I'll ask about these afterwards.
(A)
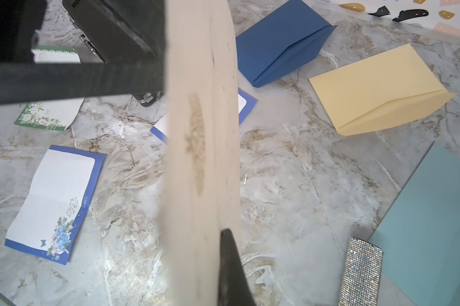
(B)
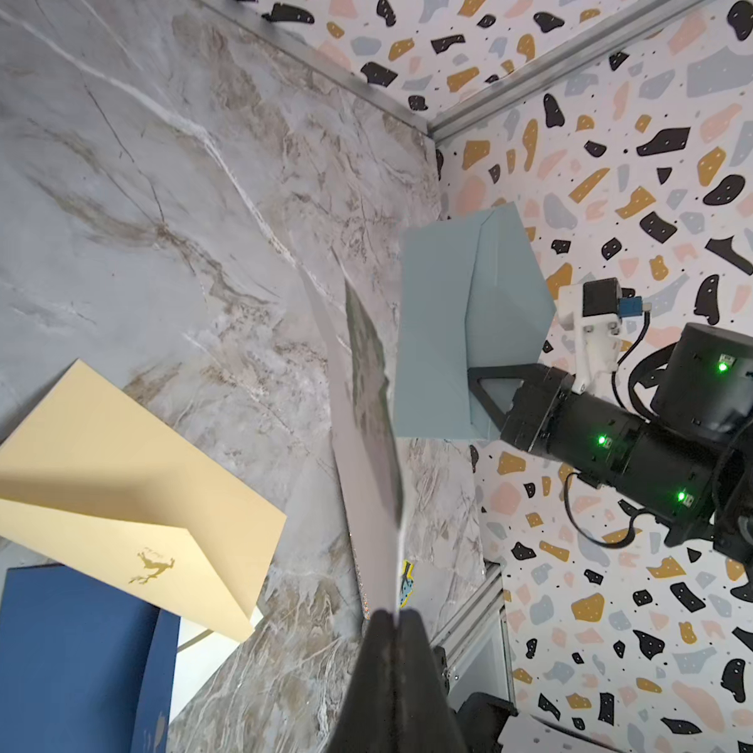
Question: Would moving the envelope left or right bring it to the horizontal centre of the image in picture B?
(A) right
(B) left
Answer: A

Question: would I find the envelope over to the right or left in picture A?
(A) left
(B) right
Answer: B

